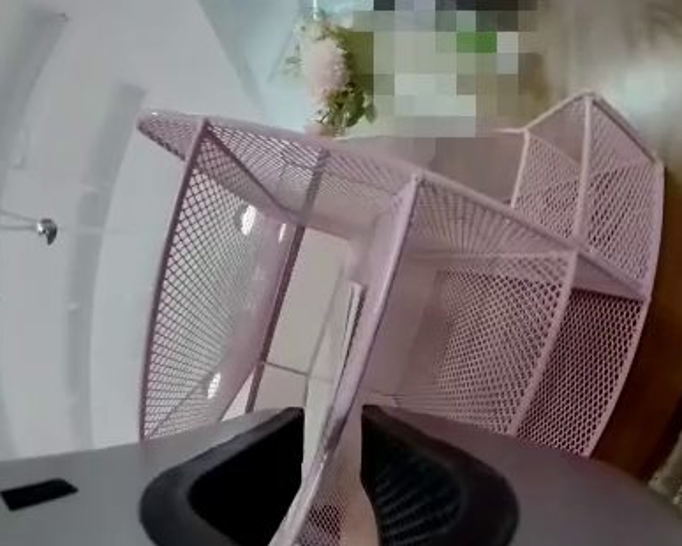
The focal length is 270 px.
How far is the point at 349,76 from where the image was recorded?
0.348m

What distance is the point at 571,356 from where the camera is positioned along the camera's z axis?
148mm

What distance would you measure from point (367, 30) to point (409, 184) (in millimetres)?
408

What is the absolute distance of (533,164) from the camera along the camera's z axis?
0.142 metres

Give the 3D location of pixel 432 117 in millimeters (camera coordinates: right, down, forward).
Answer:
(153, -257, 393)

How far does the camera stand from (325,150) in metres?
0.099

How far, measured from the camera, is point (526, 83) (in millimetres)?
274

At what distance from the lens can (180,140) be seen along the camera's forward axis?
0.361ft

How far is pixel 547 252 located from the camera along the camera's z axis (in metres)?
0.109

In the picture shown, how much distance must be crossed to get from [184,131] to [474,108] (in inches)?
17.72

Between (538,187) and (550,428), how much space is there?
160mm

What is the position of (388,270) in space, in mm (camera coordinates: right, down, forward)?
(19, -1, 104)

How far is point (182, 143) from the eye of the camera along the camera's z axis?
0.112 m

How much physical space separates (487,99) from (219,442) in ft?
1.744

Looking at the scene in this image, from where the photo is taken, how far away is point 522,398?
0.321 feet

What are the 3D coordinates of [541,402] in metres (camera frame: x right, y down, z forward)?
(0.148, 0.094, 0.158)
